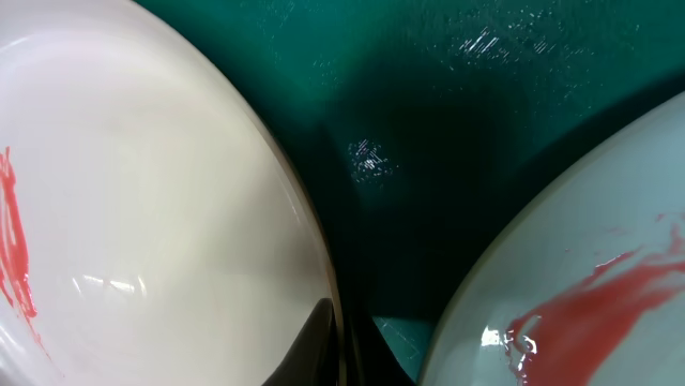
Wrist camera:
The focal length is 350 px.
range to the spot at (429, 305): 0.10 m.
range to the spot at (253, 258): 0.11 m.
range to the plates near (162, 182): 0.11 m.
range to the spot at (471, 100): 0.08 m.
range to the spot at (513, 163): 0.08 m.
